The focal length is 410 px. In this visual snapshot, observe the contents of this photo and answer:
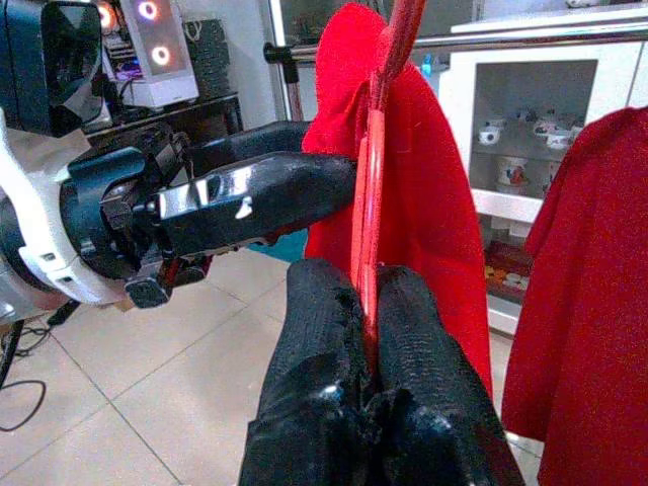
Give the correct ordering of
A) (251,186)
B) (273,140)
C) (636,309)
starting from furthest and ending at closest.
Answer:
(636,309) > (273,140) > (251,186)

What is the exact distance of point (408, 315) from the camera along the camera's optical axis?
0.07 metres

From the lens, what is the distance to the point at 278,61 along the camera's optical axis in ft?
2.12

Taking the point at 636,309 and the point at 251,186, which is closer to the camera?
the point at 251,186

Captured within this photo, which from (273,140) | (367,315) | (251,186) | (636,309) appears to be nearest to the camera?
(367,315)

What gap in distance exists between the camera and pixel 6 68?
13.2 centimetres

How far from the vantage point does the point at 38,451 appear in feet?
3.29

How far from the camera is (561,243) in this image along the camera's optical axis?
1.813 ft

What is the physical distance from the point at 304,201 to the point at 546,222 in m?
0.55

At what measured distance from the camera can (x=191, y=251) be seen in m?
0.14

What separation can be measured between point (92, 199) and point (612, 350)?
23.16 inches

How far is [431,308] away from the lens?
75 mm

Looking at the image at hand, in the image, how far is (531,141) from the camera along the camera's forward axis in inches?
35.69

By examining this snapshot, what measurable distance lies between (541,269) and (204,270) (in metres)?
0.57

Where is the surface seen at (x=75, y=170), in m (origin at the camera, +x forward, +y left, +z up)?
(0.142, 0.087, 0.024)

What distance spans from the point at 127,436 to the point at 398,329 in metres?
1.15

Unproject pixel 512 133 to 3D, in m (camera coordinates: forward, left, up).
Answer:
(0.914, -0.427, 0.238)

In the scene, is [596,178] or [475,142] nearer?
[596,178]

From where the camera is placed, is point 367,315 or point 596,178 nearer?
point 367,315

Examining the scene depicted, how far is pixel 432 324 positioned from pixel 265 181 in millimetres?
74

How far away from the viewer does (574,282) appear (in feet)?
1.82

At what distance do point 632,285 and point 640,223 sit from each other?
0.243 ft

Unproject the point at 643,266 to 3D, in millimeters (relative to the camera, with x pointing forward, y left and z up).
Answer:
(437, -345, -30)
